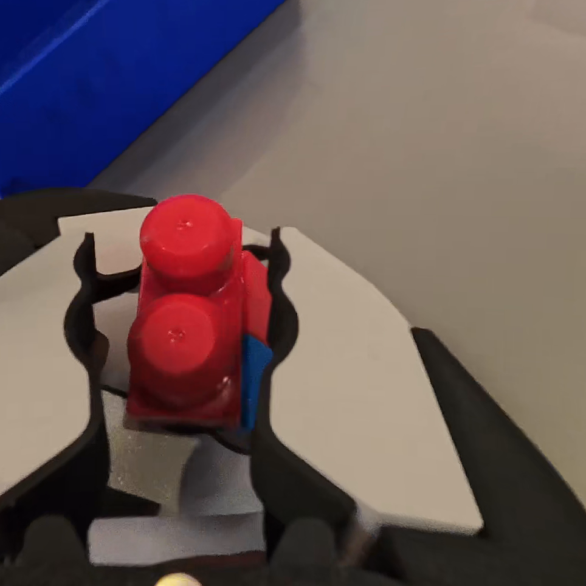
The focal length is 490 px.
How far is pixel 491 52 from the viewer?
334 mm

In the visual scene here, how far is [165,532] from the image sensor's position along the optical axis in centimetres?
22.6

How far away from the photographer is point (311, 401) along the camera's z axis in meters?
0.080

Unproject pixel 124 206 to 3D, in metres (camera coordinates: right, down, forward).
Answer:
(-0.065, -0.034, 0.178)

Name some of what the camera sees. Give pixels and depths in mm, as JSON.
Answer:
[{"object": "blue bin", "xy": [106, 76], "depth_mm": 276}]

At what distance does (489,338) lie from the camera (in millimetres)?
256

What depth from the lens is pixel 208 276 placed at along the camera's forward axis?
0.133m

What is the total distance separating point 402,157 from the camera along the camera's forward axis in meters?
0.306

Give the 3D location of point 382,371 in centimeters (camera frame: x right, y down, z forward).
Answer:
(1.4, 1.3, 8.8)

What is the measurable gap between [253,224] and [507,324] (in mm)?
139

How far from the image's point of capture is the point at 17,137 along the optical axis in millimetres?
248

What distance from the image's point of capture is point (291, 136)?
322 mm
